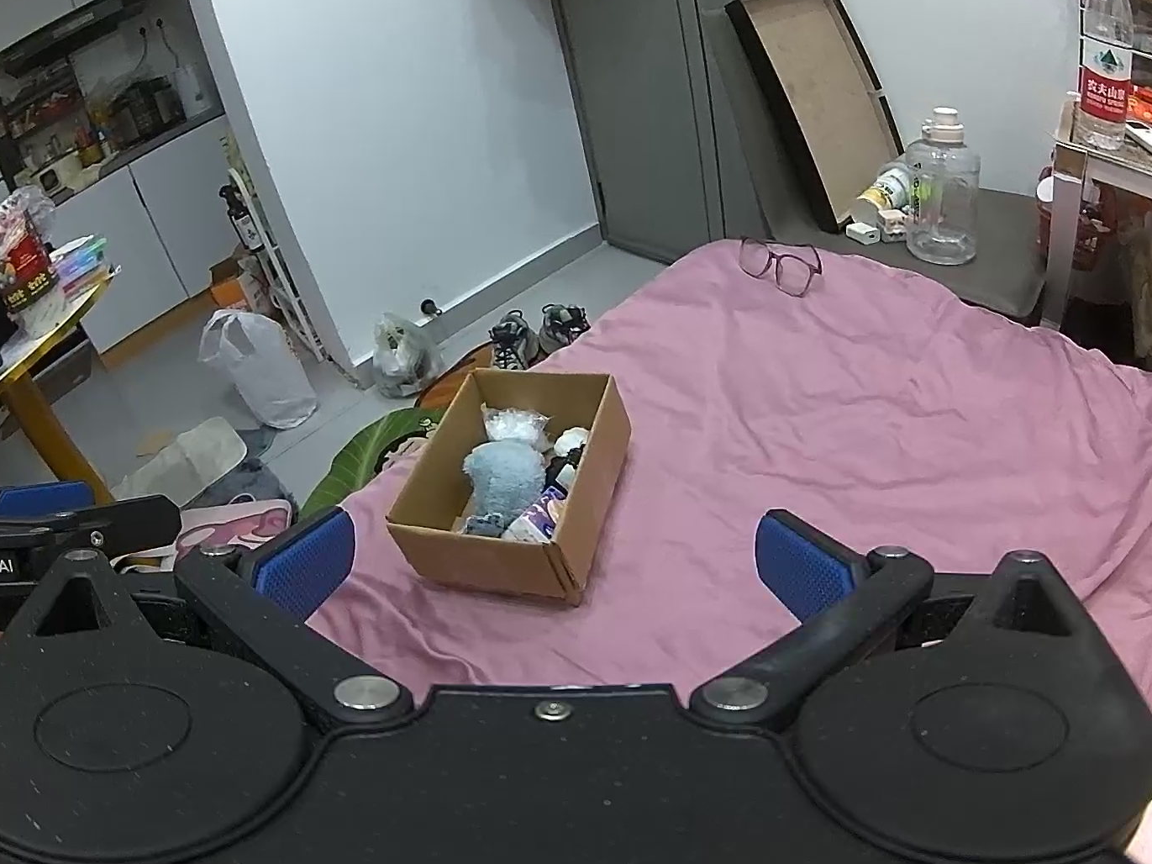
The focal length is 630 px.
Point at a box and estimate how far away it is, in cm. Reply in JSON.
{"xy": [555, 571], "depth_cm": 46.7}
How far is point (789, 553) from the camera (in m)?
0.114
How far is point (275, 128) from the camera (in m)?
1.294
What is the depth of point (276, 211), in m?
1.439
